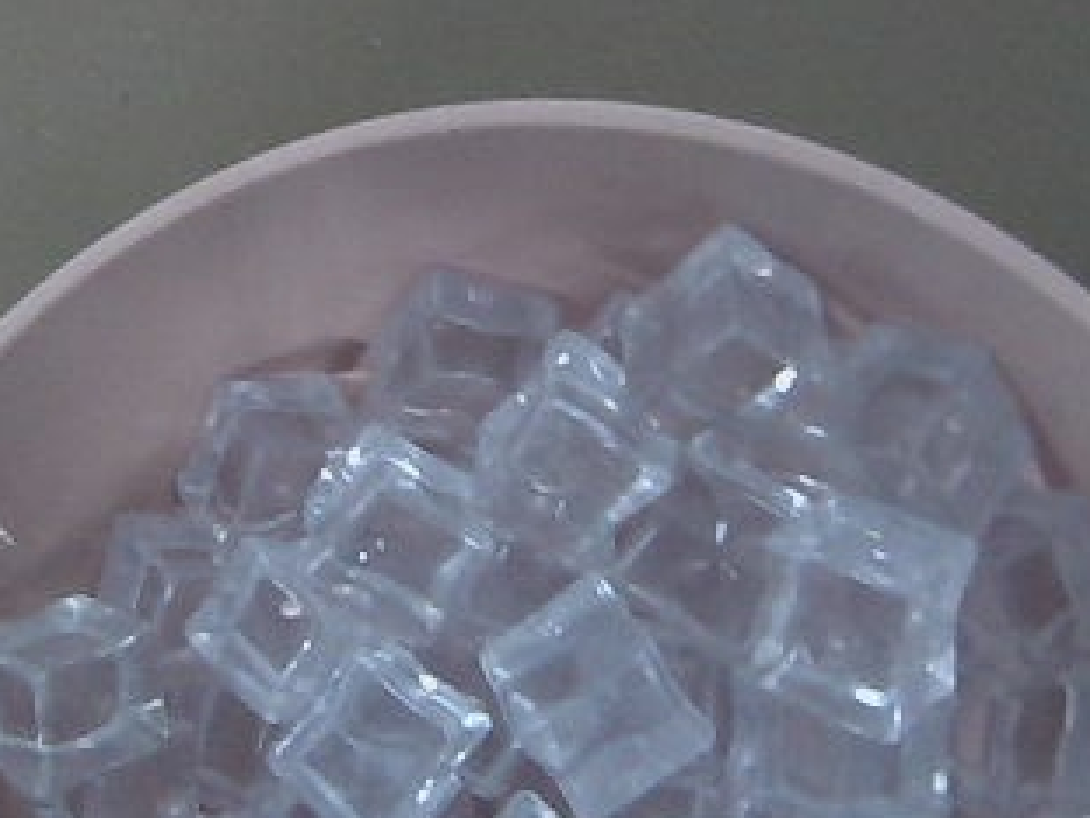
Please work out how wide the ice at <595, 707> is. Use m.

0.023 meters

